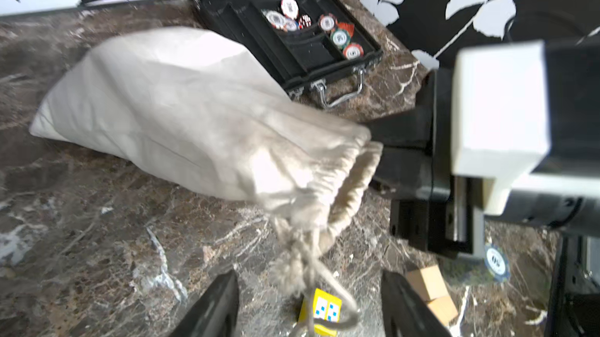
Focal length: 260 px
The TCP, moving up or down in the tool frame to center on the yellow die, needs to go 17 cm down.
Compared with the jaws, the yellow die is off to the right.
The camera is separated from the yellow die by 26 cm.
